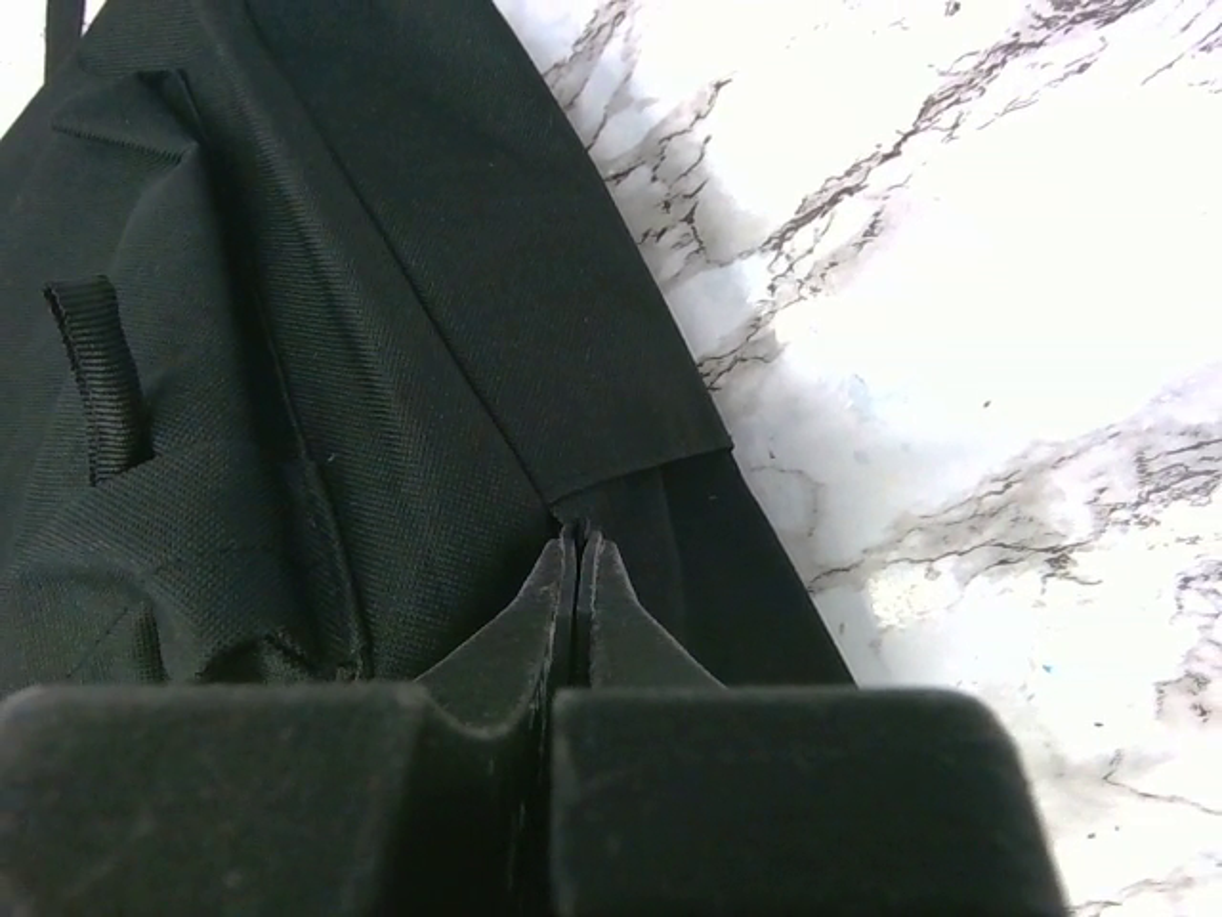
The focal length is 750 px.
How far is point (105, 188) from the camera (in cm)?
21.2
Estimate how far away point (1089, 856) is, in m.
0.222
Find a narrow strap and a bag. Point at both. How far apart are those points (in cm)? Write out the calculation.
Narrow strap: at (83, 304), depth: about 15.2 cm
Bag: at (340, 339), depth: about 16.9 cm
Offset across the image: about 4.7 cm
Depth offset = 16.9 - 15.2 = 1.7 cm
Distance = sqrt(offset across the image^2 + depth offset^2) = sqrt(4.7^2 + 1.7^2) = 5.0 cm
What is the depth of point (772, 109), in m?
0.222
